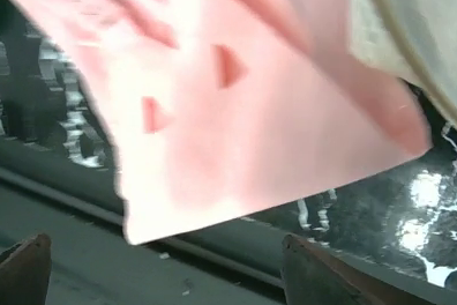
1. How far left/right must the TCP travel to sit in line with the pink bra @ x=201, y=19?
1.6 centimeters to the right.
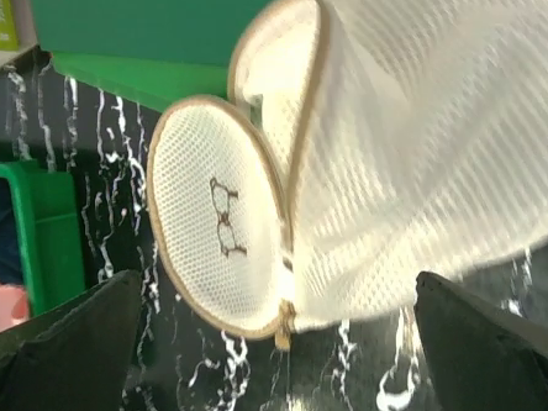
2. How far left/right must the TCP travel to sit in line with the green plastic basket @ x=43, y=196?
20.7 centimeters to the left.
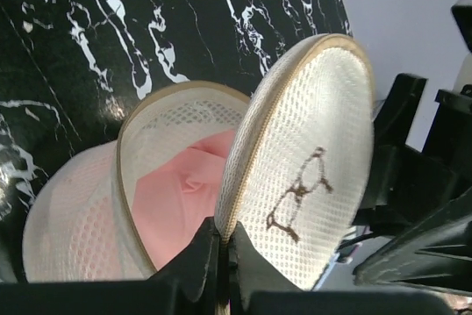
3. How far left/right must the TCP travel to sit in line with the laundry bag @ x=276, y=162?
2.4 centimeters to the right.
